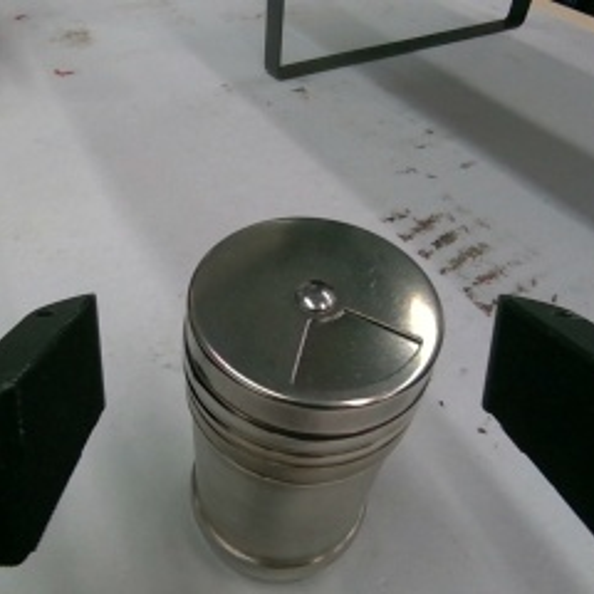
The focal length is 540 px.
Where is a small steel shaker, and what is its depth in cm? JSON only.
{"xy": [313, 327], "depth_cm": 8.1}
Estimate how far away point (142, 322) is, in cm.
18.3
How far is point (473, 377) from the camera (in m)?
0.17
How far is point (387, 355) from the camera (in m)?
0.08
